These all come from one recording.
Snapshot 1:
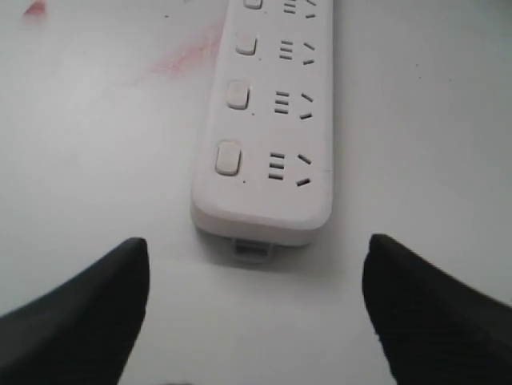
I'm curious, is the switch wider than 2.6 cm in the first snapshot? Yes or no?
No.
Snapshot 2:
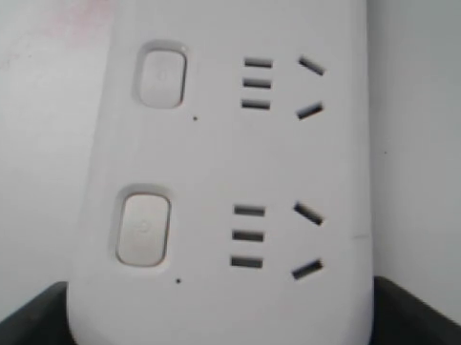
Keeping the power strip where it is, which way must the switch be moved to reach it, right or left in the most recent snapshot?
right
